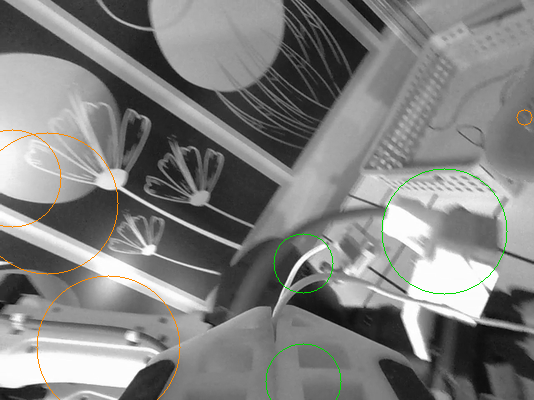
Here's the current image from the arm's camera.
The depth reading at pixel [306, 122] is seventy-one centimetres.
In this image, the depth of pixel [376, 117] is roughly seventy-five centimetres.
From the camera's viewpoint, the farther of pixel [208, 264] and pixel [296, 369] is pixel [208, 264].
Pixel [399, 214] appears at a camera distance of nineteen centimetres.
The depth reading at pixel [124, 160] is sixty-three centimetres.
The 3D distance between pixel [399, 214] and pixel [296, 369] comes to fifteen centimetres.
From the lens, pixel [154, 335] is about twenty-seven centimetres away.
